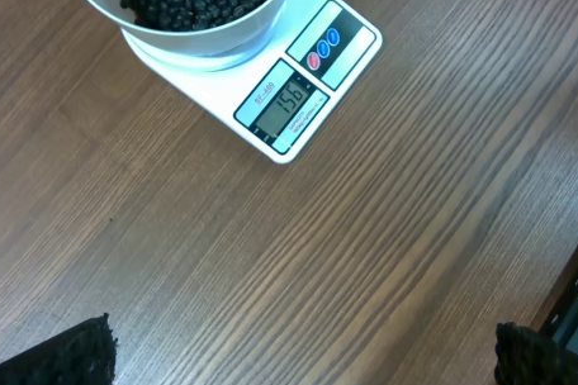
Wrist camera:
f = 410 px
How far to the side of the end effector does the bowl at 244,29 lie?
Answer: Left by 4.8 cm.
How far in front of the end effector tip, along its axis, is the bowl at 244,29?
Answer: 23.5 cm.
